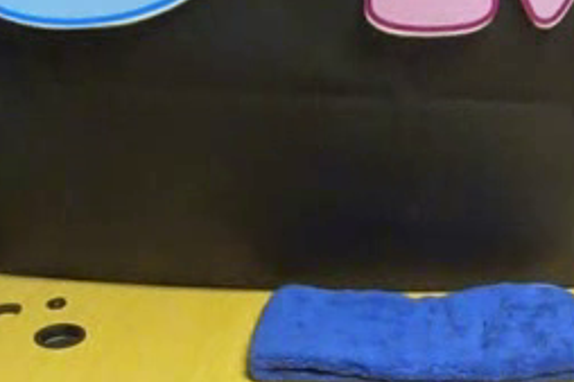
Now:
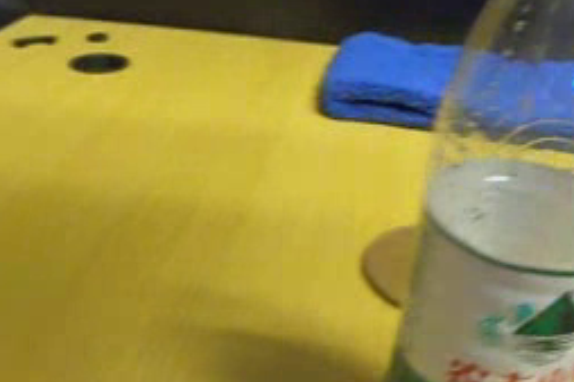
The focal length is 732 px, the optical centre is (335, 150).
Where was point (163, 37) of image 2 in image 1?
[112, 299]
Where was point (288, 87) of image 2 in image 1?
[220, 352]
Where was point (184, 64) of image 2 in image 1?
[131, 332]
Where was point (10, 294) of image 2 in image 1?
out of view
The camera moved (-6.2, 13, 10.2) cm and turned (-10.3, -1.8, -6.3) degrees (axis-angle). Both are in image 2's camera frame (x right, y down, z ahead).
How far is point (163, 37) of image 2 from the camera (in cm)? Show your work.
Same point in image 1: (112, 299)
Lens distortion: too large to triangulate
Depth ≈ 63.9 cm
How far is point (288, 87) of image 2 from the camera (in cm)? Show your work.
Same point in image 1: (220, 352)
Lens distortion: too large to triangulate
Depth ≈ 55.7 cm
